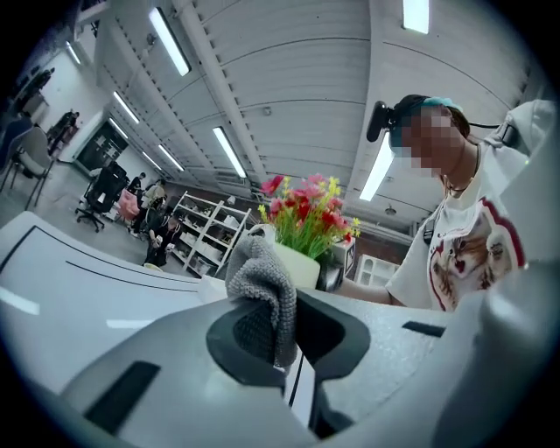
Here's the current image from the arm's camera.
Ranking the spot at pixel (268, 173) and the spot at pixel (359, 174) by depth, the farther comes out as the spot at pixel (268, 173).
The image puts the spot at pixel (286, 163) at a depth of 2.62 m.
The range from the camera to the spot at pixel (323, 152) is 2.04 m.
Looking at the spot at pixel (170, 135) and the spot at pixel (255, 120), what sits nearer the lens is the spot at pixel (255, 120).
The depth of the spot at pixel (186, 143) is 2.94 m.
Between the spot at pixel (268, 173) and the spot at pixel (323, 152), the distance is 1.55 m.
